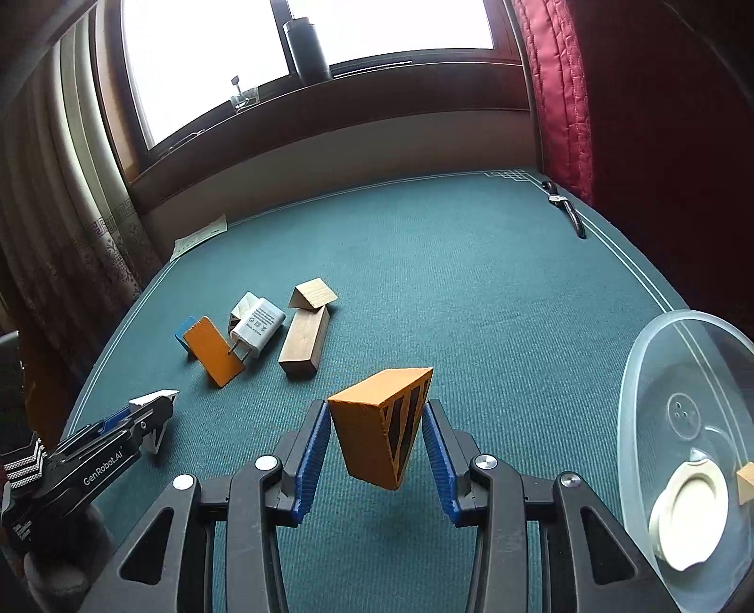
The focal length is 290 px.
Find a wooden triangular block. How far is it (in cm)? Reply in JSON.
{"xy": [312, 294], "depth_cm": 24.1}
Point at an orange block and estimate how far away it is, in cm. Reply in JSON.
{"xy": [202, 337], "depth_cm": 21.7}
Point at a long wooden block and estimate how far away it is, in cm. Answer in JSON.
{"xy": [302, 348], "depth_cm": 20.9}
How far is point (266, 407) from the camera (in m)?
0.194
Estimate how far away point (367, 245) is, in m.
0.324
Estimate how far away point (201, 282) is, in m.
0.369
